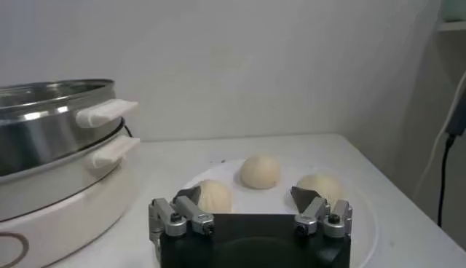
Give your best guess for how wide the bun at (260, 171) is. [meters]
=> 0.081
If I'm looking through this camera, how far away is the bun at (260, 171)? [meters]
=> 0.457
